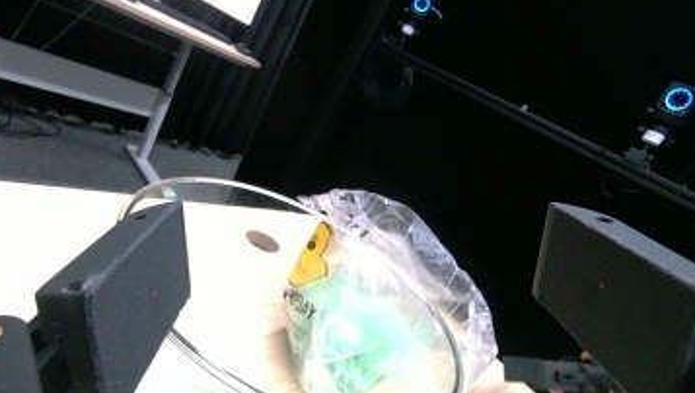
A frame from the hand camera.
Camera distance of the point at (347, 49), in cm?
~172.4 centimeters

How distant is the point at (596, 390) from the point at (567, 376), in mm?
~24 millimeters

